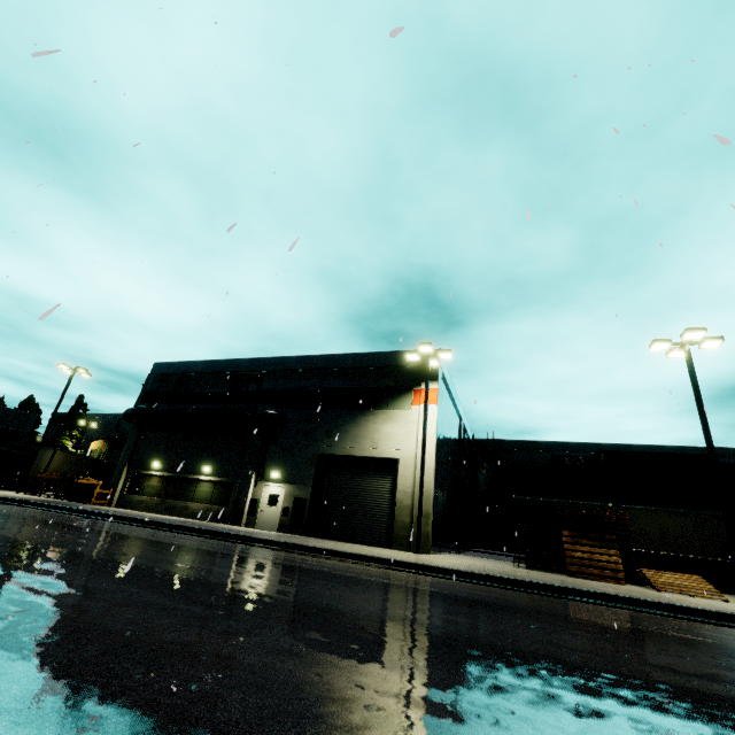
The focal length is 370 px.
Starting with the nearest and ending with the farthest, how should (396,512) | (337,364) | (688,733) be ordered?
1. (688,733)
2. (396,512)
3. (337,364)

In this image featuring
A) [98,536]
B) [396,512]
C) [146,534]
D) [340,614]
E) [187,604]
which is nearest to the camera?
[187,604]

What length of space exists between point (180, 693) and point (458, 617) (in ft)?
16.4

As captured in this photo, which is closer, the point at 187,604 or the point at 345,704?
the point at 345,704

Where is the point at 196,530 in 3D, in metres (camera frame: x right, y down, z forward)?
(-7.04, 6.71, 15.17)

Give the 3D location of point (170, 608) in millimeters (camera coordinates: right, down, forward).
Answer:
(-2514, 3071, 4691)

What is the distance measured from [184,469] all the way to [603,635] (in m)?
24.8

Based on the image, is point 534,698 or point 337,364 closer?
point 534,698

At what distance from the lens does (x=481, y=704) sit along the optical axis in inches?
122

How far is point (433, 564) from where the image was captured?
12.4m

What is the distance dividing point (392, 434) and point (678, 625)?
45.5 ft

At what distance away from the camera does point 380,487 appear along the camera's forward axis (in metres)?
20.1

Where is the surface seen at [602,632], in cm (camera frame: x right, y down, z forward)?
(416, 469, 652)

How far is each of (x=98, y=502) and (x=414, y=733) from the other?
97.7 feet

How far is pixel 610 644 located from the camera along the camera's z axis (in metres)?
5.68

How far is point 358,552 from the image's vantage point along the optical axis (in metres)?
12.9

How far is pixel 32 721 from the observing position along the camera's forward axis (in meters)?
2.14

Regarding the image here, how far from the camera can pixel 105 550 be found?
8.47 m

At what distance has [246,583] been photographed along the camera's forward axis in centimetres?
677

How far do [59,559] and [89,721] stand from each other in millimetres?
6279

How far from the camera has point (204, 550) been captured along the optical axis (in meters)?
10.7

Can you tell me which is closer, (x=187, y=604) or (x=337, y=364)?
(x=187, y=604)

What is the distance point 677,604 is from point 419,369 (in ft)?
47.8
